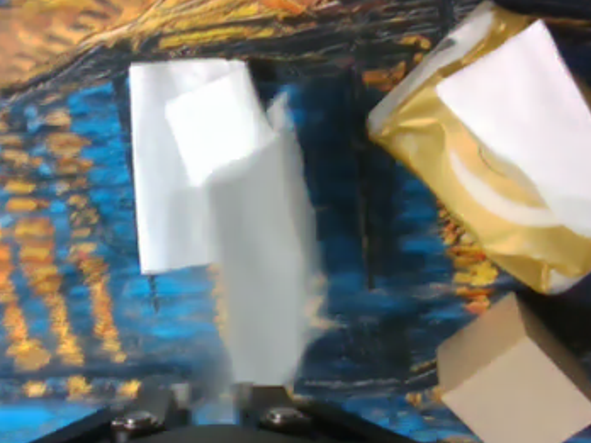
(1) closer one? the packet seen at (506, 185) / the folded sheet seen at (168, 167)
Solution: packet
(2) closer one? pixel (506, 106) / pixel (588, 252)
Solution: pixel (506, 106)
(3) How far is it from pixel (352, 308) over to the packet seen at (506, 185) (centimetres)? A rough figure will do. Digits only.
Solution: 14
